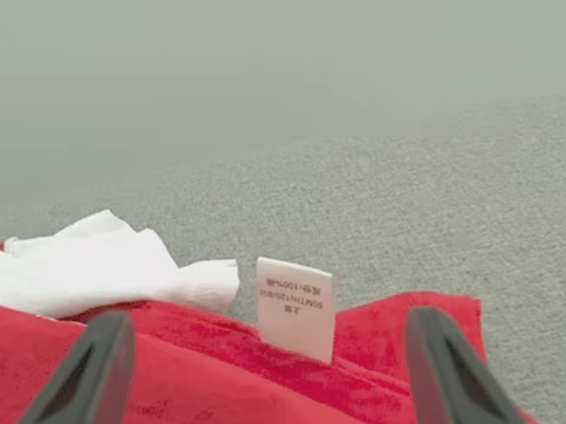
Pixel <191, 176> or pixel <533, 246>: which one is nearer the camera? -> Pixel <533, 246>.
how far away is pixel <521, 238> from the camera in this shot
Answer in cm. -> 31.6 centimeters.
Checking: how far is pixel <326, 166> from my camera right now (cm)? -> 41.3 centimeters.
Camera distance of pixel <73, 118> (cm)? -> 74.2 centimeters.
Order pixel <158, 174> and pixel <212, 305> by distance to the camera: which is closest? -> Pixel <212, 305>.
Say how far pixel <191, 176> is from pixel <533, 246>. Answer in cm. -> 20.4 centimeters.
